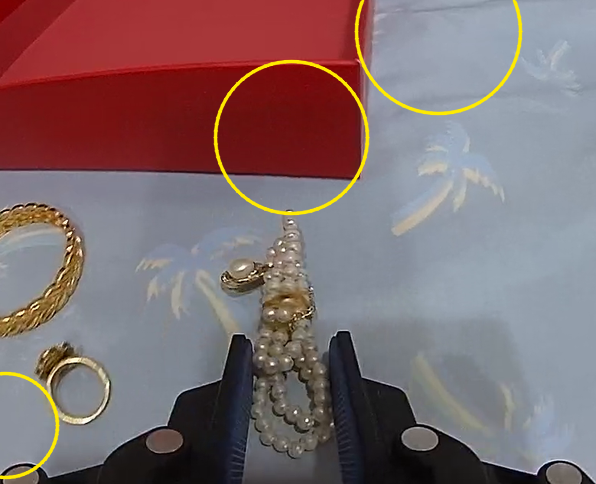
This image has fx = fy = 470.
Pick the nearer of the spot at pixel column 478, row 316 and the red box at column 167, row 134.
spot at pixel column 478, row 316
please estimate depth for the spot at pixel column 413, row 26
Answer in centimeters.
23.1
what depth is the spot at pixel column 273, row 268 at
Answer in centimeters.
14.4
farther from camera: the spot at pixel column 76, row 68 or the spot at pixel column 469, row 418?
spot at pixel column 76, row 68
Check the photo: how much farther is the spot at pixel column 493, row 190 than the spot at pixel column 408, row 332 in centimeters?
2.9
